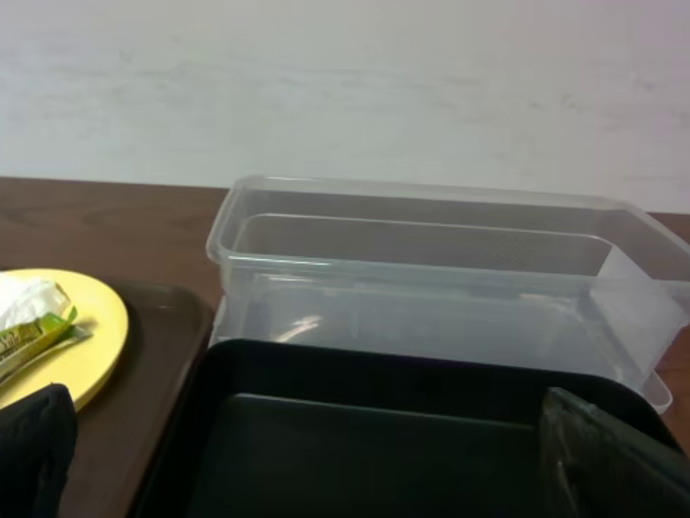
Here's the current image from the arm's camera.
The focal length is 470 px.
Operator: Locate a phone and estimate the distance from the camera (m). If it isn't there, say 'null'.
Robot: null
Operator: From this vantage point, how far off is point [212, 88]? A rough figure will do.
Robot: 0.54 m
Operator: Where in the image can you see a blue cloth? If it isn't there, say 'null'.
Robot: null
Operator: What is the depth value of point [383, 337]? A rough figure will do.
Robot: 0.33 m
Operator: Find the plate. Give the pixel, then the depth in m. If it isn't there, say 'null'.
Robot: [99, 320], 0.34 m
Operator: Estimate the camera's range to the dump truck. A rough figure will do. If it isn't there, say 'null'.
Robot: null
